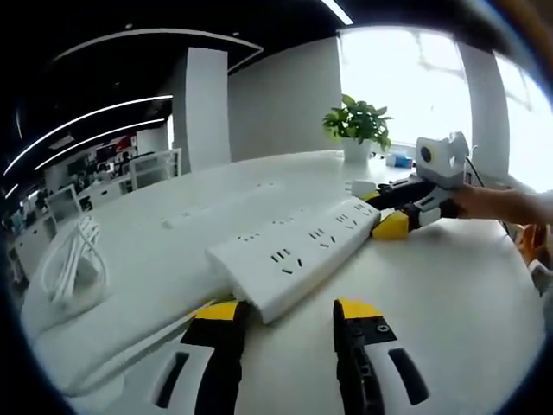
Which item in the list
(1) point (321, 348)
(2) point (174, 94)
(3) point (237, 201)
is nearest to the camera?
(1) point (321, 348)

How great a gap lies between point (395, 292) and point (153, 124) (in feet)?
19.138

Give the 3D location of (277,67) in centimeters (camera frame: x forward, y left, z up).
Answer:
(207.9, 10.9, 230.0)

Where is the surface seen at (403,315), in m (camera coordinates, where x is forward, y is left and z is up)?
(0.103, -0.090, -0.074)

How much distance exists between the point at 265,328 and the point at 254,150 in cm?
310.9

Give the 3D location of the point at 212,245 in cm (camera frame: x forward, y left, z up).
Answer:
(20.4, 8.5, -3.2)

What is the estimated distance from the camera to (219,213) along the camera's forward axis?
28.8cm

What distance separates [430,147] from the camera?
0.564 ft

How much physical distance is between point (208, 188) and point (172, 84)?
323.8 cm

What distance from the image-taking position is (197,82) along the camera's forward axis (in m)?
1.951

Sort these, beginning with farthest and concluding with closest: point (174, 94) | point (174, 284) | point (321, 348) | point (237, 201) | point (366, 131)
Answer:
point (174, 94) → point (366, 131) → point (237, 201) → point (174, 284) → point (321, 348)

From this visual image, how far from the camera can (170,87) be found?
2.228 meters

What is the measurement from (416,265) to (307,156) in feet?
3.112

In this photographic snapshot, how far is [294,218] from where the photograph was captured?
0.181 meters

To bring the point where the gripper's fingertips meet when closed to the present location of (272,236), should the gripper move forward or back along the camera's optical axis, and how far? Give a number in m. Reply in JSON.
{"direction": "forward", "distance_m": 0.023}

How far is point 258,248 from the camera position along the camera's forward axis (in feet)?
0.435

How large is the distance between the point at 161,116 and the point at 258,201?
5.547 metres

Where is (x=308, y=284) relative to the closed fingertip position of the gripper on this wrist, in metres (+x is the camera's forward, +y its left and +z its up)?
(0.003, -0.020, 0.002)

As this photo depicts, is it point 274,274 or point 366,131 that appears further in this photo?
point 366,131

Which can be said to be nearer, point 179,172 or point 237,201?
point 237,201

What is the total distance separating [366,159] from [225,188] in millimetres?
732

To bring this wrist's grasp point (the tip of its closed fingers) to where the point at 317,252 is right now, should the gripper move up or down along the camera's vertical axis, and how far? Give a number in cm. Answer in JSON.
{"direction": "up", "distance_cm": 2.2}

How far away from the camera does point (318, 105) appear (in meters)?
2.066

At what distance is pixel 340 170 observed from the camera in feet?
2.009

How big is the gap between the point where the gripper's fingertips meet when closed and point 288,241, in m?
0.038

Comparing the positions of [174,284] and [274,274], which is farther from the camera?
[174,284]

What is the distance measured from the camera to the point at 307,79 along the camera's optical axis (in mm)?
1977
